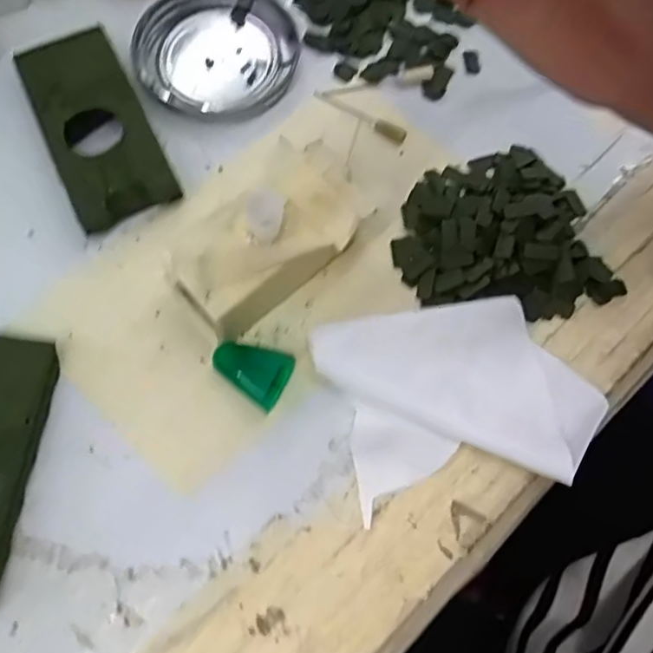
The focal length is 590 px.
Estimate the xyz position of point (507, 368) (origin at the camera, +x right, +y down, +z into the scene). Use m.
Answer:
(0.074, 0.017, 0.245)

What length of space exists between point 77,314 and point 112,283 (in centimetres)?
2.0

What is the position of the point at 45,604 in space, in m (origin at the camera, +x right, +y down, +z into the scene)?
(-0.104, 0.103, 0.211)

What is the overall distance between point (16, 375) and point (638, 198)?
0.277 metres

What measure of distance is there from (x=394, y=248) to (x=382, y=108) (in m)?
0.074

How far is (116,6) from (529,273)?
0.793ft

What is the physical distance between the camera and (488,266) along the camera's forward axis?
25.4 cm

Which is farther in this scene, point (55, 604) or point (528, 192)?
point (528, 192)

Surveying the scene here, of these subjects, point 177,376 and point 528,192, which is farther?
point 528,192

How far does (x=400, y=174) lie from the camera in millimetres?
279

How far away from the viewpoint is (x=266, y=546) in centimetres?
22.1

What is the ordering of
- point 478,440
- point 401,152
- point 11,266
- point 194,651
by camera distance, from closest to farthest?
1. point 194,651
2. point 478,440
3. point 11,266
4. point 401,152

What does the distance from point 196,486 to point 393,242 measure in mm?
134

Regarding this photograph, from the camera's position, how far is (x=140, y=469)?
22.8 cm

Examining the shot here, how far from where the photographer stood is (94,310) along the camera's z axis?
0.828ft

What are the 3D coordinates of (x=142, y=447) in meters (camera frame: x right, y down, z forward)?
(-0.073, 0.048, 0.230)

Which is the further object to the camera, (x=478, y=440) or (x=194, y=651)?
(x=478, y=440)

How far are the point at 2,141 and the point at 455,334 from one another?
0.225 metres

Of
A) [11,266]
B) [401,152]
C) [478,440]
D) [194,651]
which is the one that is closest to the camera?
[194,651]

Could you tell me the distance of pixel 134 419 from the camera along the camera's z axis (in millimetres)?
234

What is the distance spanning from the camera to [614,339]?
25.8cm

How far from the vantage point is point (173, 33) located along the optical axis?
0.299m

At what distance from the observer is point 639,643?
0.900ft
